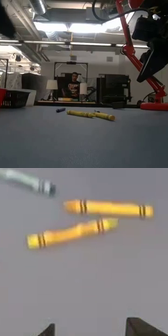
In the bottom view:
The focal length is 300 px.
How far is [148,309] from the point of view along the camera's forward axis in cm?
27.3

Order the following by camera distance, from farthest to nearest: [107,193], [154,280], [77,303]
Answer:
[107,193] > [154,280] > [77,303]

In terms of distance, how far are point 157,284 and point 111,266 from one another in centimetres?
4.6

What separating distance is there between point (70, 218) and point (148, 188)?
0.312 ft

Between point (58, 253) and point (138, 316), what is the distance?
0.308 ft

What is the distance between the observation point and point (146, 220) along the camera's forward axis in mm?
320

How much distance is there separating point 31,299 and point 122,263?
9.3cm

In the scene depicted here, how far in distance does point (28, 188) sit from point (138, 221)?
120mm

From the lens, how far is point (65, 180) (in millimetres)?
332

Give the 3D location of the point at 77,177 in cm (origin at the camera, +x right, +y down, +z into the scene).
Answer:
(-0.8, -8.0, 33.6)

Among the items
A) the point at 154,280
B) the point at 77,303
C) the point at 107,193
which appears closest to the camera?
the point at 77,303

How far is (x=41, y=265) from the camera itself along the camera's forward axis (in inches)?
11.02

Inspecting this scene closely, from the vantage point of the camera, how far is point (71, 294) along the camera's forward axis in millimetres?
270

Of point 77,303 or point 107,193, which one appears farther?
point 107,193

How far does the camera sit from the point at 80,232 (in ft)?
0.975

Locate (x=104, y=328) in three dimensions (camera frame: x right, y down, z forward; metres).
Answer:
(0.018, 0.067, 0.260)

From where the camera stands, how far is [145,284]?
0.285m

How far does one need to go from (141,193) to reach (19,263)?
15.3 centimetres

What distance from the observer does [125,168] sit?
350 mm

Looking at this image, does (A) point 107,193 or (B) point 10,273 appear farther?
(A) point 107,193

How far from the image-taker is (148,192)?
0.338 meters

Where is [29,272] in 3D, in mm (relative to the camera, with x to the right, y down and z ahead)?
(-52, 20, 275)
